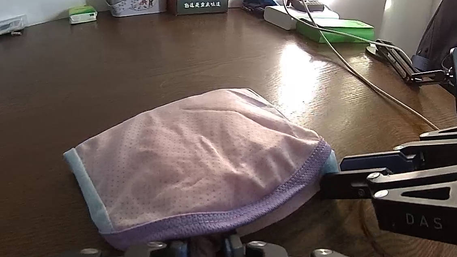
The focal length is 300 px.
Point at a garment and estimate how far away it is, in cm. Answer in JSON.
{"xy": [208, 163], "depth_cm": 15.8}
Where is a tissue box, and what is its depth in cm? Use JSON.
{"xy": [179, 4], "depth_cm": 49.0}
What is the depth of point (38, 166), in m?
0.21
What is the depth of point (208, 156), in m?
0.16
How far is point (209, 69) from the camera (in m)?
0.34
